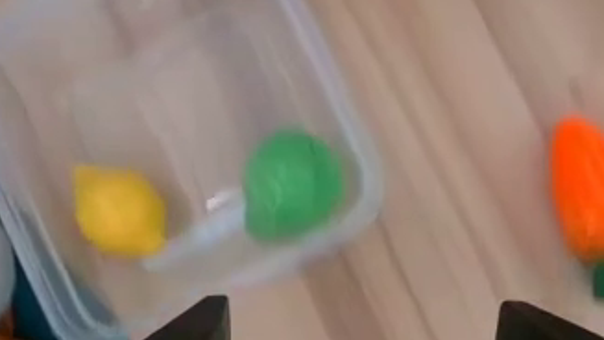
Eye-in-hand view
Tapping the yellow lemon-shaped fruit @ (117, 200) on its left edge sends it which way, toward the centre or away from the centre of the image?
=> toward the centre
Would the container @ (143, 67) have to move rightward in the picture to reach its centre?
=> yes
